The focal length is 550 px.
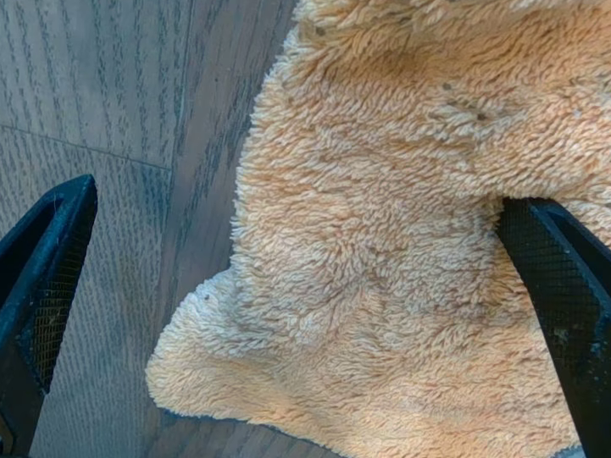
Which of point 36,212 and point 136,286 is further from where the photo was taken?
point 136,286

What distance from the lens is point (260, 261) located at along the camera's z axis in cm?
12.9

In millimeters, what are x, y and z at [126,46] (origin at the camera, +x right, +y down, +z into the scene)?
(-42, -43, 125)

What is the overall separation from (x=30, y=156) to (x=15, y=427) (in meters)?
0.101

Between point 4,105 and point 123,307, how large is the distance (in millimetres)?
88

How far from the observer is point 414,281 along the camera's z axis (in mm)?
137

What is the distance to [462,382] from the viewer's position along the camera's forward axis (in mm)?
162

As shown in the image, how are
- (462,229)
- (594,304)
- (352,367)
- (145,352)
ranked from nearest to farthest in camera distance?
(594,304) < (462,229) < (352,367) < (145,352)

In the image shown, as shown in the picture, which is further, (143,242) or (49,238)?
(143,242)

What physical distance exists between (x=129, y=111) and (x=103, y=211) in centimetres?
4.2

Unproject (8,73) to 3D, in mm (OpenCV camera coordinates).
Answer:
(-77, -40, 134)

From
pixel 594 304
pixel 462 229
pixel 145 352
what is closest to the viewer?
pixel 594 304

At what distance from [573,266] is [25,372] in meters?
0.088

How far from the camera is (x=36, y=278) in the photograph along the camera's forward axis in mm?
83

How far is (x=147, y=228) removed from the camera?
170 mm

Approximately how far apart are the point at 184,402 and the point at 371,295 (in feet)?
0.283

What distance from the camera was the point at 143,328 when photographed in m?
0.209

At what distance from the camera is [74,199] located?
0.332ft

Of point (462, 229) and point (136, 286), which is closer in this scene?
point (462, 229)

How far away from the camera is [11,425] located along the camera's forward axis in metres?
0.074

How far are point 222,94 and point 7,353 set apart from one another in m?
0.081

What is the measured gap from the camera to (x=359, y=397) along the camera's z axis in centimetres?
17.1

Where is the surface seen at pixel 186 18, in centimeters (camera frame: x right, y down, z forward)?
(-2.7, -4.7, 11.9)
